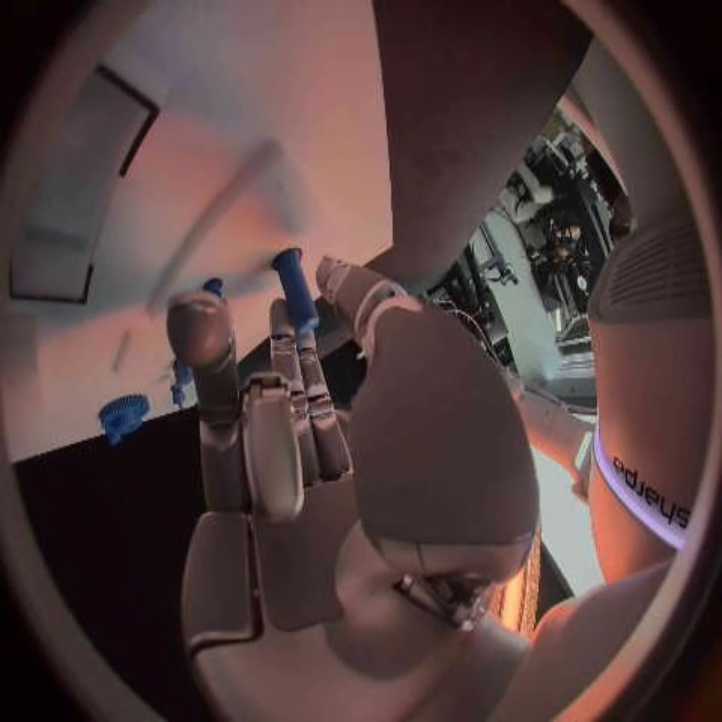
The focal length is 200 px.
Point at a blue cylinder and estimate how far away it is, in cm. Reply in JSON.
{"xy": [301, 309], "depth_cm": 11.5}
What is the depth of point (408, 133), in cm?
8.8
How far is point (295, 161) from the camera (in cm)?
7.2
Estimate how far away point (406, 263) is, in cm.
30.8
